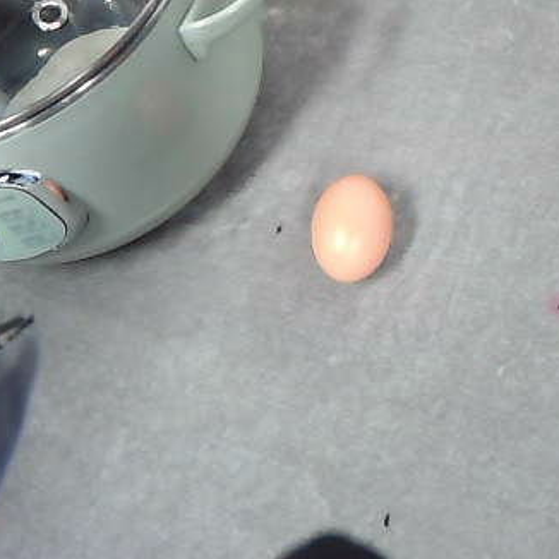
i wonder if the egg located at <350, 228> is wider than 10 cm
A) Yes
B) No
B)
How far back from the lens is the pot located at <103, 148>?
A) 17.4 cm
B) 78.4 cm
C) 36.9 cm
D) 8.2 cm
C)
